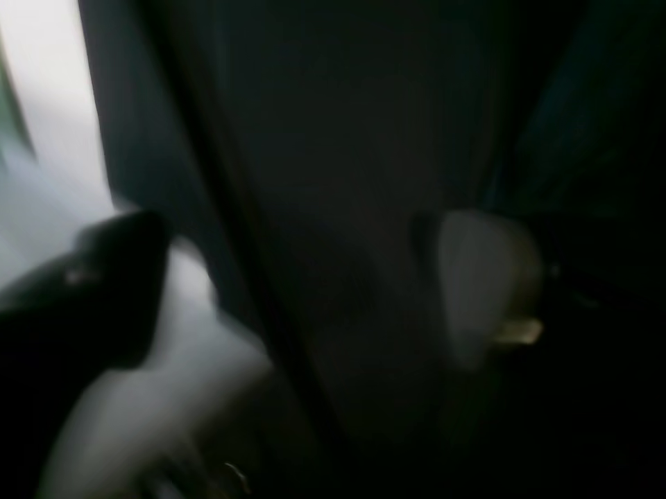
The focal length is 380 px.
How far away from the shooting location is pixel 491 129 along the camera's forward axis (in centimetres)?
18.9

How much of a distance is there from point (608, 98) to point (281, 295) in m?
0.262

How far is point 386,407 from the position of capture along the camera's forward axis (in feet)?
1.043

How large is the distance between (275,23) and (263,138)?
0.075 m

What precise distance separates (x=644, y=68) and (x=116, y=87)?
39.8 cm

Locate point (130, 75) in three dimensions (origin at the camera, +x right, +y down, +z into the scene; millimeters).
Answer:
(-185, -159, 334)

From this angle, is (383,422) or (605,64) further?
(383,422)

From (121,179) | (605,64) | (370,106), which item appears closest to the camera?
(605,64)

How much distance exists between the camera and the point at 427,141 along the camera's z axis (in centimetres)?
21.0

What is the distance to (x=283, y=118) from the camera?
0.259 m

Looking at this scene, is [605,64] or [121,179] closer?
[605,64]

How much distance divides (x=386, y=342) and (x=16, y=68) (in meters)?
0.588

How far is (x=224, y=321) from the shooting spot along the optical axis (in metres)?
0.424

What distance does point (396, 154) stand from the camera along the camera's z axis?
22.3 cm

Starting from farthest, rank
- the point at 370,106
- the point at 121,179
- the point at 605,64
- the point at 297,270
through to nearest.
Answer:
the point at 121,179
the point at 297,270
the point at 370,106
the point at 605,64

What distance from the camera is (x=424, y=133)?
0.208 meters

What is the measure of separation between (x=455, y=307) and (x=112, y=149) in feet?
1.305

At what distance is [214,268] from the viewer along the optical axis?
38.5 cm

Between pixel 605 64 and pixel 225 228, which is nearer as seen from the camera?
pixel 605 64

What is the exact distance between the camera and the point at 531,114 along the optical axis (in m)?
0.178

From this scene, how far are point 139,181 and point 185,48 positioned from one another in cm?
17.5

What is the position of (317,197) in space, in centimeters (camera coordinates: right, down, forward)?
(-1.2, -3.7, 27.0)

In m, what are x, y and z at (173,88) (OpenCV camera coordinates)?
(-0.134, -0.135, 0.309)
